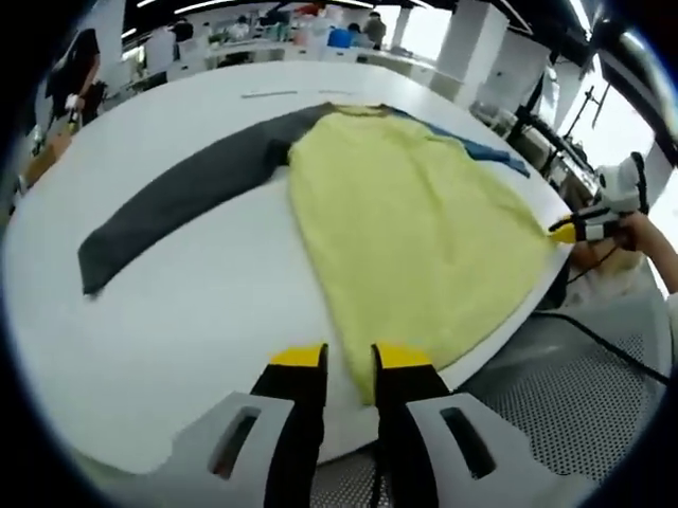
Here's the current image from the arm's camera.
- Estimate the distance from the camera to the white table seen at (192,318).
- 5.0 inches
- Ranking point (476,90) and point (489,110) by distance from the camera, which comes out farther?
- Point (476,90)
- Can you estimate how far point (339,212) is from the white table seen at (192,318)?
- 6.0 inches
